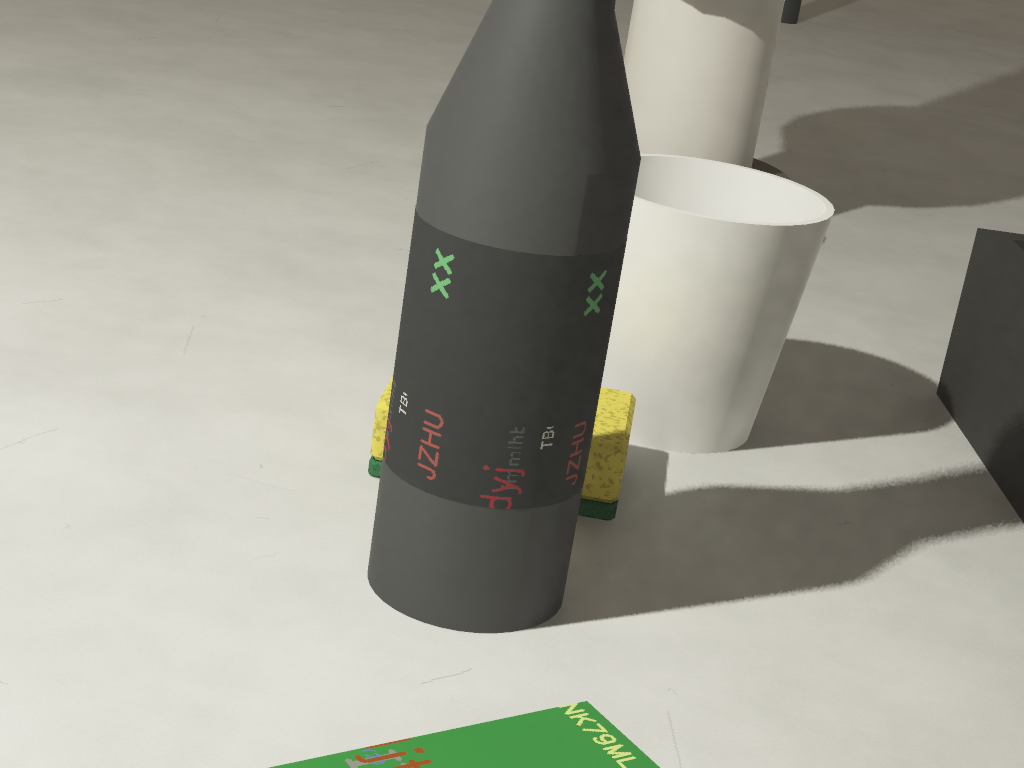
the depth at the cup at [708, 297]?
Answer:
25.0 inches.
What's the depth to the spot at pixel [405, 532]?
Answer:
20.2 inches.
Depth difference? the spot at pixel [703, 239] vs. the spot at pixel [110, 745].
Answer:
7.4 inches.
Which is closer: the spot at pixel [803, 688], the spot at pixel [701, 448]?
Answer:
The spot at pixel [803, 688].
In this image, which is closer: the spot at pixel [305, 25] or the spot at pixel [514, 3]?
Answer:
The spot at pixel [514, 3].
